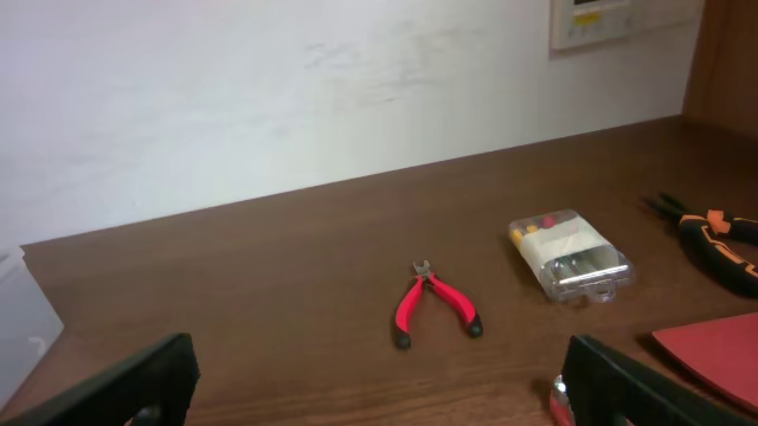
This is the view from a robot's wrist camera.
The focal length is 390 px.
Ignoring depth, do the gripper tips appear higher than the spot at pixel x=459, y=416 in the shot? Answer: yes
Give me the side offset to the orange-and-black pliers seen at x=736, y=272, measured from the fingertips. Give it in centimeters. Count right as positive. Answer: 28.4
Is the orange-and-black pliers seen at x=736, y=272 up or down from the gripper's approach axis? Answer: down
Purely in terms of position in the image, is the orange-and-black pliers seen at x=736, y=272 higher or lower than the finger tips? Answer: higher
